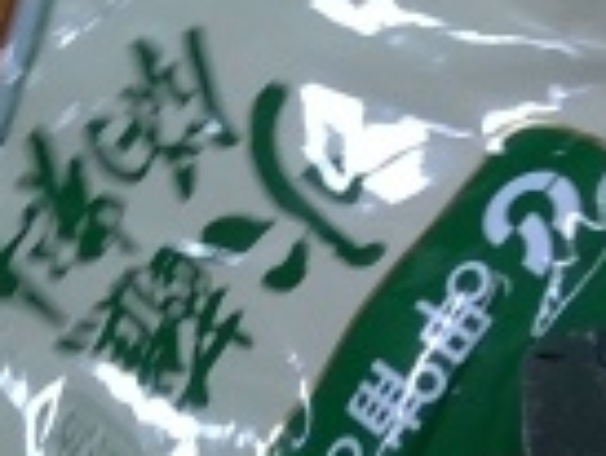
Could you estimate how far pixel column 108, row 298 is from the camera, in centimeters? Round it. approx. 12 centimeters
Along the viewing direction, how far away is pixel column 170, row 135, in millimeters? approx. 136 millimeters
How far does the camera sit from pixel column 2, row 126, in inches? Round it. approx. 6 inches
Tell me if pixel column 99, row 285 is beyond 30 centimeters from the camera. no
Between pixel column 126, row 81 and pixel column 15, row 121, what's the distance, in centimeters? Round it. approx. 2 centimeters
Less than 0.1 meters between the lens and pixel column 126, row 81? no
